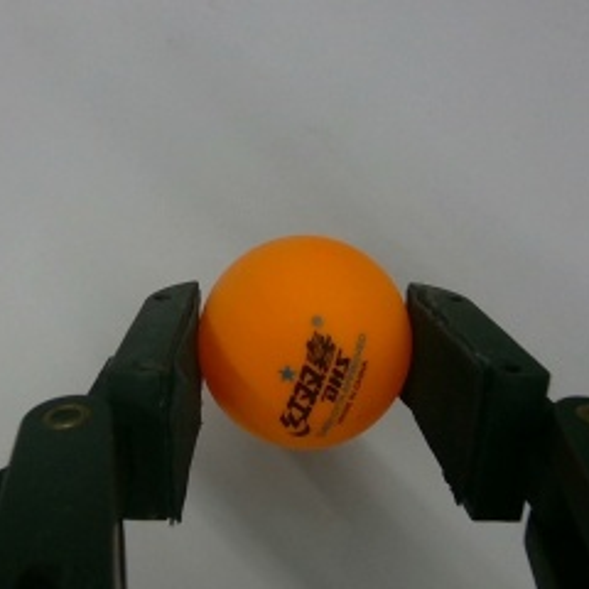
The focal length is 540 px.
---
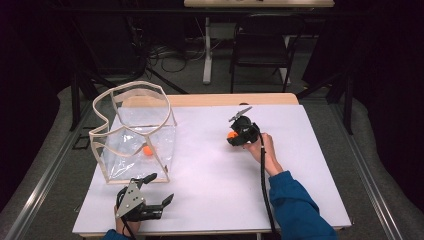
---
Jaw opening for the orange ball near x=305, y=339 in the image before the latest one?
around 3.4 centimeters
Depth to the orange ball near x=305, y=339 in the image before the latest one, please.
around 7.3 centimeters
